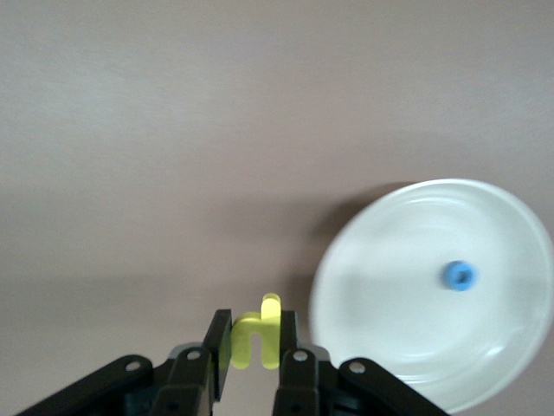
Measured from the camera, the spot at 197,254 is 26 cm away.
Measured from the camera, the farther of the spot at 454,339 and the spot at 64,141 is the spot at 454,339.
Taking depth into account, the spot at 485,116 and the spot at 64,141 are 32 cm apart.
